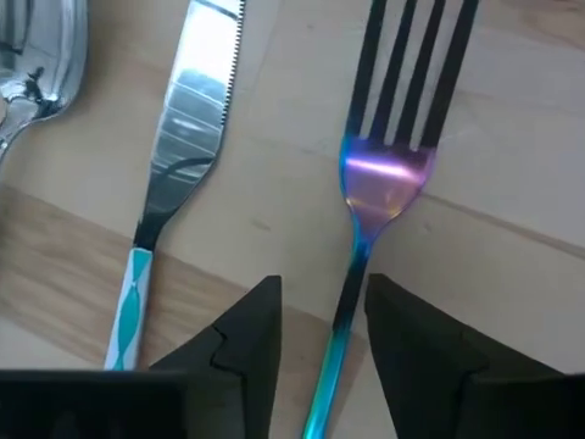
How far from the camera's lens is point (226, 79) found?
0.10 metres

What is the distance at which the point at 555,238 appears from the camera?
88 millimetres

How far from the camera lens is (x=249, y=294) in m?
0.09

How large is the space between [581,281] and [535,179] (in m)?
0.03

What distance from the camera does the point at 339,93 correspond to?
0.305 feet

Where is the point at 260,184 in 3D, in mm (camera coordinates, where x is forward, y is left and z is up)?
(99, 8, 9)

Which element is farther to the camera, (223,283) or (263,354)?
(223,283)

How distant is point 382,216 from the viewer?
0.09 meters

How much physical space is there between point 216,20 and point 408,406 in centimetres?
9.7

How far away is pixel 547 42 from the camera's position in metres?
0.08

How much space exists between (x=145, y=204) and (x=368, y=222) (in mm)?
58

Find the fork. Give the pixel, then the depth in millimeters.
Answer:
(384, 183), 93 millimeters

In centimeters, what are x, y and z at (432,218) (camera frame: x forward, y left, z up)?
(9.2, -3.2, 0.0)

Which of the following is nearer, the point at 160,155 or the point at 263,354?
the point at 263,354

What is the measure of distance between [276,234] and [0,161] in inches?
3.28

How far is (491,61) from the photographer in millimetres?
86

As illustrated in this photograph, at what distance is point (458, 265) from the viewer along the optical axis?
0.09 meters
